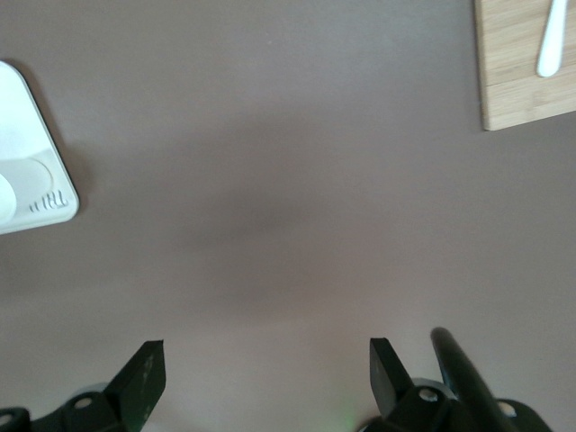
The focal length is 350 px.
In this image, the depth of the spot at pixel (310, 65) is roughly 426mm.
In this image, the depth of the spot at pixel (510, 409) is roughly 93mm.
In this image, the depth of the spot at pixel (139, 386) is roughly 124mm.
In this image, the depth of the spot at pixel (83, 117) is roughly 460mm.
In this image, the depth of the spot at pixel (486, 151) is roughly 455mm.
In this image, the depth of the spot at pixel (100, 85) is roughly 444mm.
